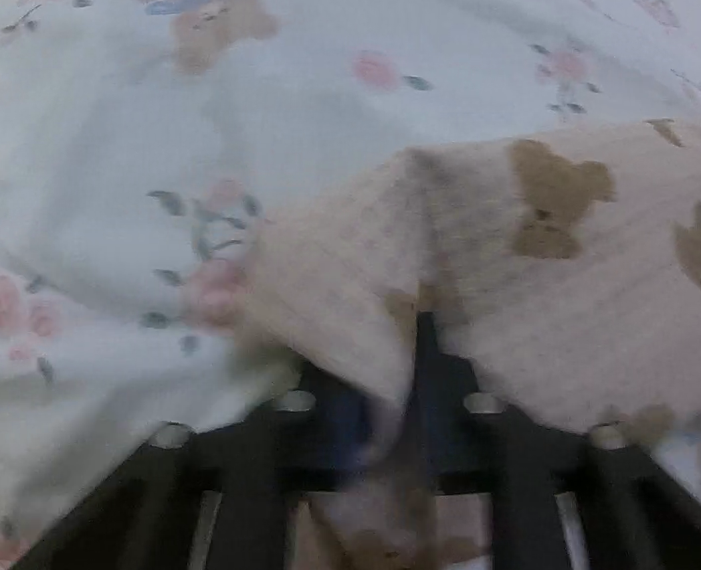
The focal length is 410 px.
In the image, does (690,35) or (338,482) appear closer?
(338,482)

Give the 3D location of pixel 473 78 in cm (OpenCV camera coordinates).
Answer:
(5.3, -8.8, 15.6)

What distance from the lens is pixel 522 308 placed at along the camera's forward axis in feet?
0.412

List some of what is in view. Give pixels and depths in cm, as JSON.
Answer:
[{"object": "pants", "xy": [557, 273], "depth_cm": 12.6}, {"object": "bed", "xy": [116, 112], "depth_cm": 12.3}]

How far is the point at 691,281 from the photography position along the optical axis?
13.4cm

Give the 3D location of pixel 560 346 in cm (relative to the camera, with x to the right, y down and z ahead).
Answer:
(7.0, 2.3, 12.5)

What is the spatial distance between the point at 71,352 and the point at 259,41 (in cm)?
13.6

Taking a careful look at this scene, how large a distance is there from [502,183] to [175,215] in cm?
10.7

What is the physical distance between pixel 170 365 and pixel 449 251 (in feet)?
0.314

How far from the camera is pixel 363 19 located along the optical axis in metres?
0.149

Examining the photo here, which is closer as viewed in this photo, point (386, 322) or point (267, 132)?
point (386, 322)

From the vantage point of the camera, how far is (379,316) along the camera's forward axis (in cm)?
10.2

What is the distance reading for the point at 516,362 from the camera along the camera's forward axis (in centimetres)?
12.4

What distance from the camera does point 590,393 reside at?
0.125 metres

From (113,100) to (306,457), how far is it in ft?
0.446

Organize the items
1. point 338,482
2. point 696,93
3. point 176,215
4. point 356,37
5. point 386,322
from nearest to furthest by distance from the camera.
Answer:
point 338,482, point 386,322, point 176,215, point 356,37, point 696,93

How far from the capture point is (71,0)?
11.7cm

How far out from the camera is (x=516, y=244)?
0.404 feet
